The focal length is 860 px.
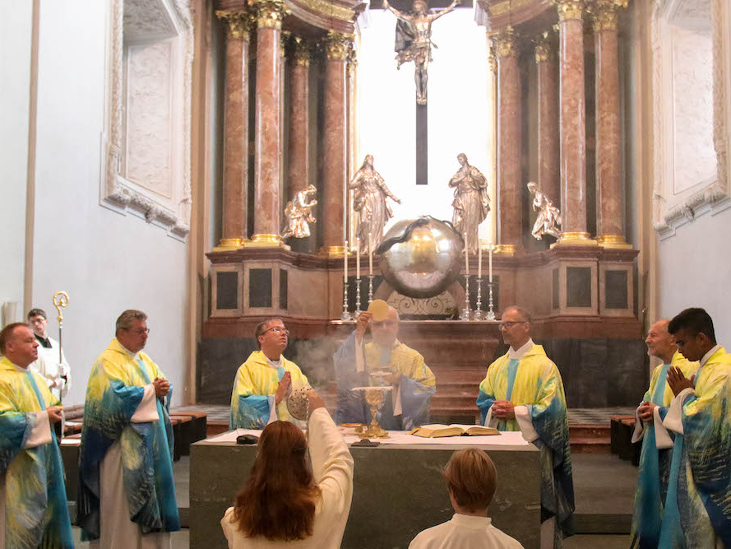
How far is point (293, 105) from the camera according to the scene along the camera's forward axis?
48.3 feet

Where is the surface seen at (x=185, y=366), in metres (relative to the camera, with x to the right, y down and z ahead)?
(-2.74, 1.40, 13.17)

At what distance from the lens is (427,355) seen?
35.9ft

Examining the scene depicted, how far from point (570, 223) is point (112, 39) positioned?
272 inches

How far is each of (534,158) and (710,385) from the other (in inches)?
417

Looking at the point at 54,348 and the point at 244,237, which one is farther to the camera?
the point at 244,237

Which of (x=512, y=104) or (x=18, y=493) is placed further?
(x=512, y=104)

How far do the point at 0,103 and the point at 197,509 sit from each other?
5.24 meters

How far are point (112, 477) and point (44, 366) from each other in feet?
9.76

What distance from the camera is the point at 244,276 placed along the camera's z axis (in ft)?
42.7

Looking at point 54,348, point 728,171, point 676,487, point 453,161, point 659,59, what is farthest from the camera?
point 453,161

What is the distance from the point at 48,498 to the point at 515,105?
1117 cm

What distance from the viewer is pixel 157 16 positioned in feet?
41.9

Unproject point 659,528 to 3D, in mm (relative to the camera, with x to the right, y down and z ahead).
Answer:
(1752, 1516, 5106)

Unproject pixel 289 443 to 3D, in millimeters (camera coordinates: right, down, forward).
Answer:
(-245, 547, 2803)

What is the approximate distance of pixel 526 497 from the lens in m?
4.40

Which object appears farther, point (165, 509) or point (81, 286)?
point (81, 286)

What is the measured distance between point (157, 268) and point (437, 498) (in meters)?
8.50

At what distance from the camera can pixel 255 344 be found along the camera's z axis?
12.5m

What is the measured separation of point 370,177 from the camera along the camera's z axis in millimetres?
13728

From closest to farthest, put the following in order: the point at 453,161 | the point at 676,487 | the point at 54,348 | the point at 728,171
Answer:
1. the point at 676,487
2. the point at 54,348
3. the point at 728,171
4. the point at 453,161

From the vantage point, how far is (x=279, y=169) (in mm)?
13812

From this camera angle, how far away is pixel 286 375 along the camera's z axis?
5371mm
